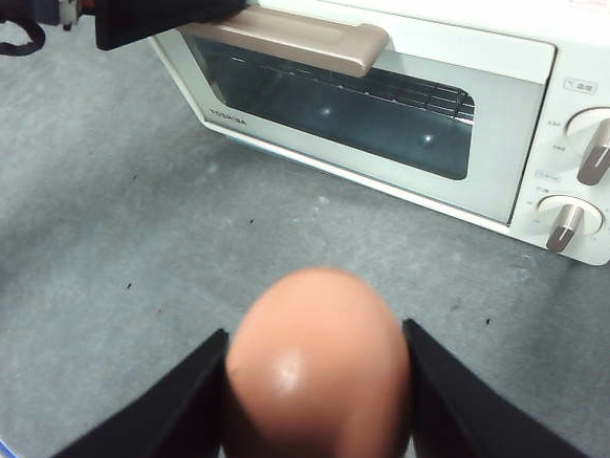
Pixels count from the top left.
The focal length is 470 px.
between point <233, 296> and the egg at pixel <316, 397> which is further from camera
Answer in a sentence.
I think point <233, 296>.
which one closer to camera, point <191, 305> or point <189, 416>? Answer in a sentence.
Point <189, 416> sits closer.
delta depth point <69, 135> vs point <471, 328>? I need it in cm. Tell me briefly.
Close to 20.6 cm.
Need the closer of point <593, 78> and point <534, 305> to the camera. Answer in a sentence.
Point <593, 78> is in front.
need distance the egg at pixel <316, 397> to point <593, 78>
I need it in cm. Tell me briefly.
~19.7 cm
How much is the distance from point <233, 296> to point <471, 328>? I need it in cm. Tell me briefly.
About 19.1 cm, straight-line.
